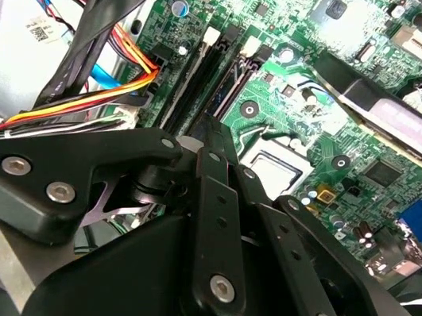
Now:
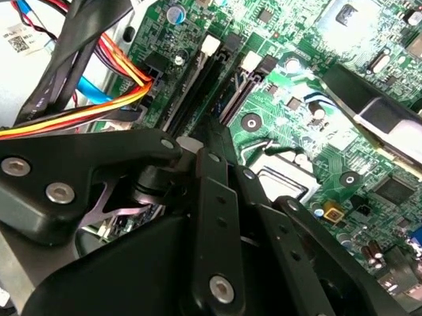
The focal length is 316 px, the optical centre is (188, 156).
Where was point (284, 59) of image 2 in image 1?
[279, 50]
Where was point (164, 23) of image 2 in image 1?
[169, 16]
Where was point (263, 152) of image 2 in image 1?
[260, 136]
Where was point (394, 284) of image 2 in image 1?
[384, 263]
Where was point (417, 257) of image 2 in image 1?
[405, 237]
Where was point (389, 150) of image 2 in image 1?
[370, 126]
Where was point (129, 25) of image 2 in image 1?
[136, 18]
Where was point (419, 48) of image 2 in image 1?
[401, 38]
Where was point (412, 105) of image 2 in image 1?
[397, 92]
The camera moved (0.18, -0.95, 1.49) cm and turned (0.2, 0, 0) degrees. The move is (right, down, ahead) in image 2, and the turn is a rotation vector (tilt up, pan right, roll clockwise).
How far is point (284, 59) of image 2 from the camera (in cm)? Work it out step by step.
In image 1: (279, 50)
Lens distortion: small
Without the rotation = (279, 50) rotated by (-0.2, 0, 0) degrees = (279, 51)
Shift in y = 51 - 59 = -8 px, too small to triangulate
Depth by eye ≈ 16.5 cm
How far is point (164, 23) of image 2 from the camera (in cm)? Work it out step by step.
In image 1: (169, 16)
Lens distortion: small
Without the rotation = (169, 16) rotated by (-0.2, 0, 0) degrees = (169, 17)
Shift in y = 17 - 23 = -6 px, too small to triangulate
Depth by eye ≈ 16.1 cm
